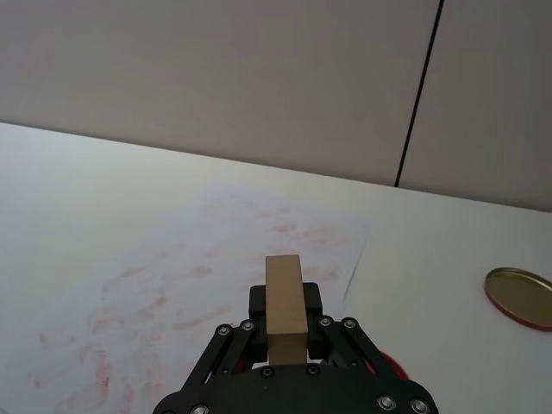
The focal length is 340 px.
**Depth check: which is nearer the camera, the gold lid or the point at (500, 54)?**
gold lid

